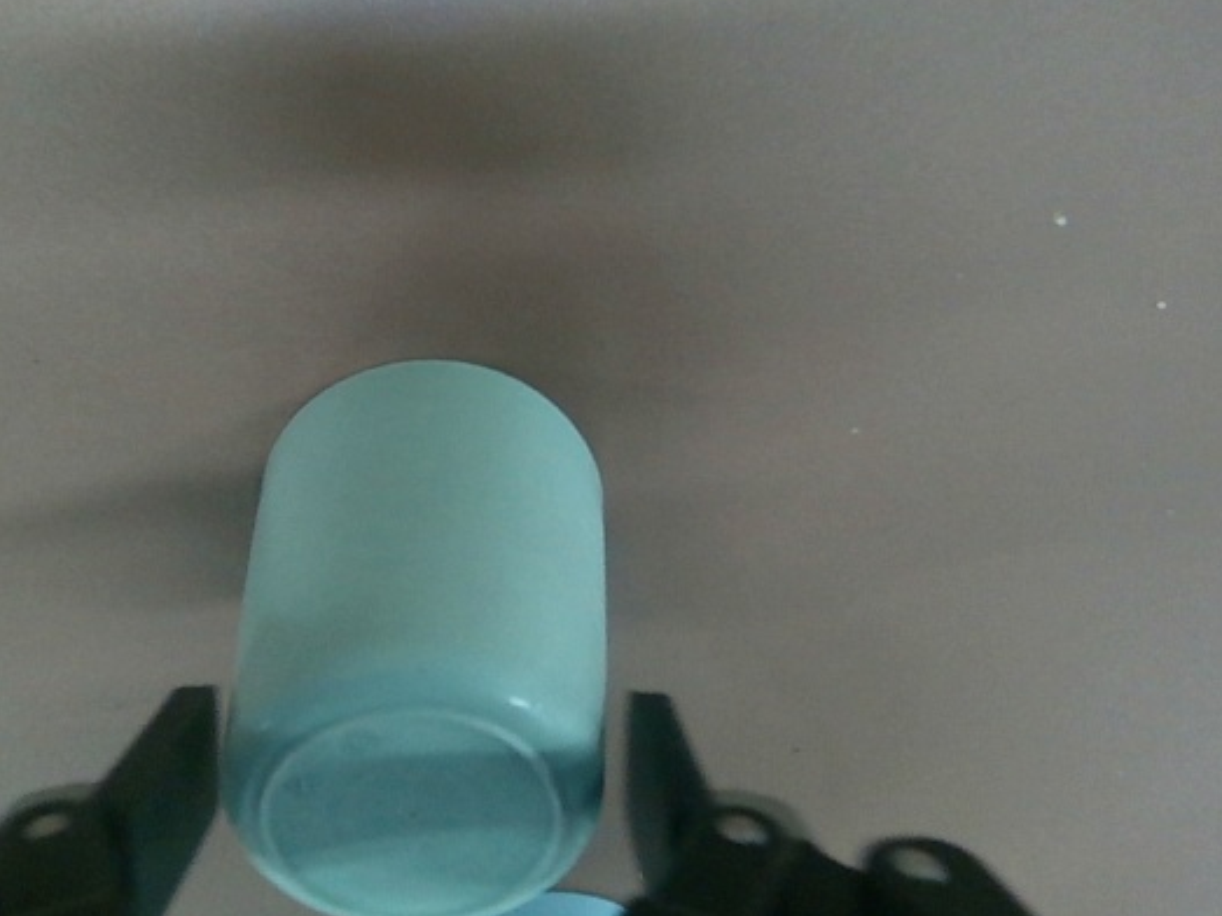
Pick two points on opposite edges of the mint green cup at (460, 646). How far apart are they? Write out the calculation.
Actual span ≈ 5.7 cm
Edges: (238, 640), (602, 650)
Span in the image = √((602 − 238)² + (650 − 640)²) = 364 px
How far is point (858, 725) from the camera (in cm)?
23.6
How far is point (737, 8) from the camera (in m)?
0.16
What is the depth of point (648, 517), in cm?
20.6
